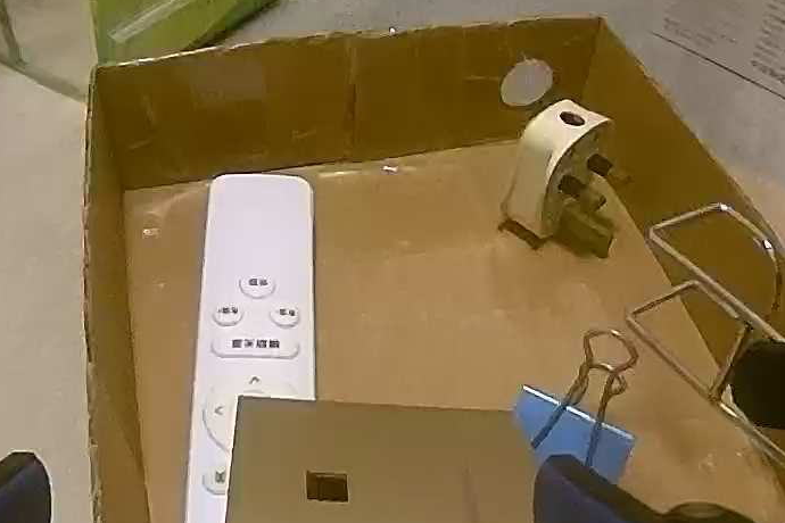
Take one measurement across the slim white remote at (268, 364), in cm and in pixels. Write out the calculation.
Actual size ~ 4.0 cm
Opposite edges: (194, 360), (315, 367)
Size in pixels = sqrt((315 - 194)**2 + (367 - 360)**2) = 121 px
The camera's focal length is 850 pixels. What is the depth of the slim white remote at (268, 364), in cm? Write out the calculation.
Distance = focal length * actual size / size in pixels = 850 * 4.0 / 121 = 28.1 cm
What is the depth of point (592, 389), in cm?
28.1
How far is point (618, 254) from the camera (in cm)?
32.2
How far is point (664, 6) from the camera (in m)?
0.427
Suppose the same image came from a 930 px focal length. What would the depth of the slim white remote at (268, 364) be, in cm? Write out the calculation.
Distance = focal length * actual size / size in pixels = 930 * 4.0 / 121 = 30.7 cm
